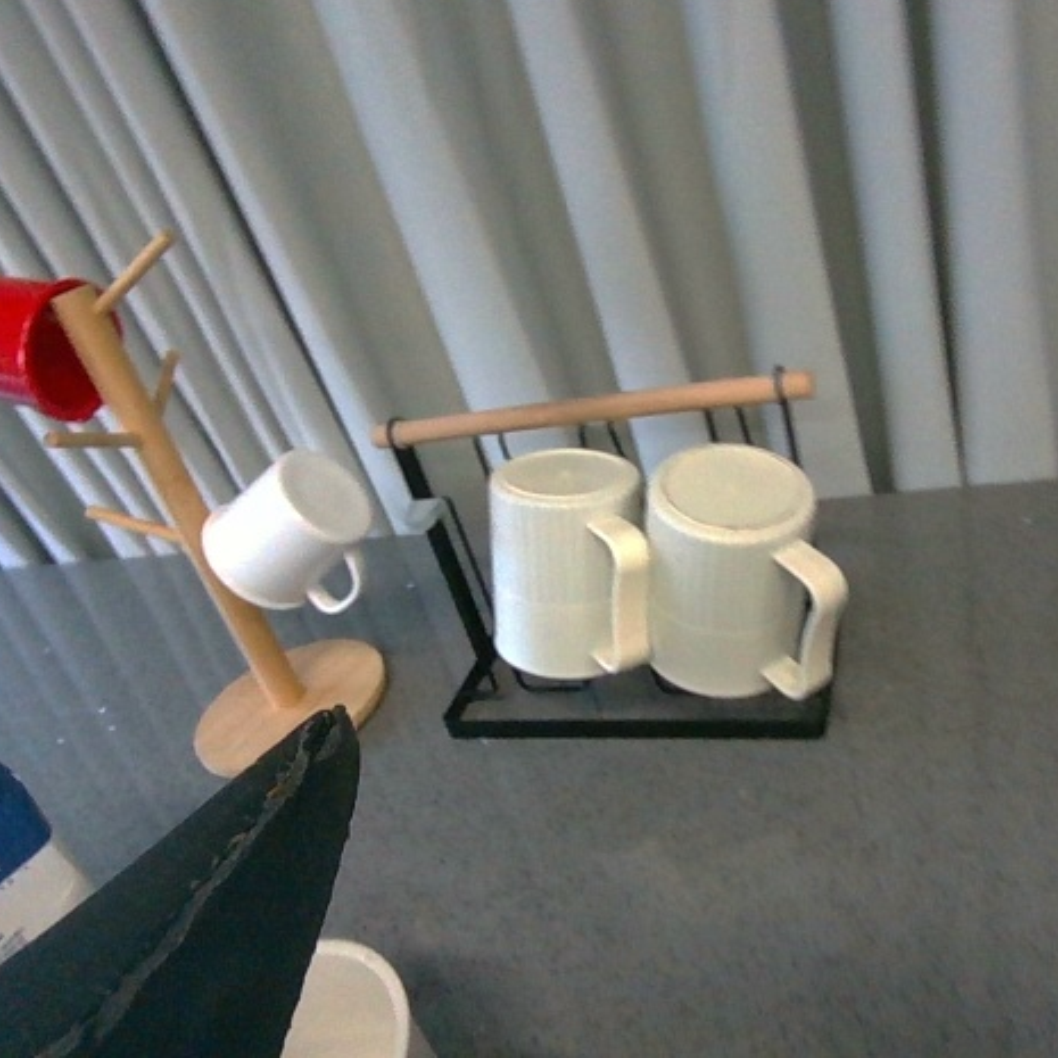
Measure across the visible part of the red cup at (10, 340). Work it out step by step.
Physical size ≈ 6.5 cm
Edges: (6, 399), (15, 279)
Size in the image = sqrt((15 - 6)^2 + (399 - 279)^2) = 120 px
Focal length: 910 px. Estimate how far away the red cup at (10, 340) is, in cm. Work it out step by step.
Depth = focal length * physical size / size in the image = 910 * 6.5 / 120 = 49.3 cm
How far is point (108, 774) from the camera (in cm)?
61.7
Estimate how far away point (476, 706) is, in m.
0.569
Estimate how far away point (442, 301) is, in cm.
66.8
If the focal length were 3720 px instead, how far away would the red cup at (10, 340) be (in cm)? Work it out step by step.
Depth = focal length * physical size / size in the image = 3720 * 6.5 / 120 = 201.5 cm
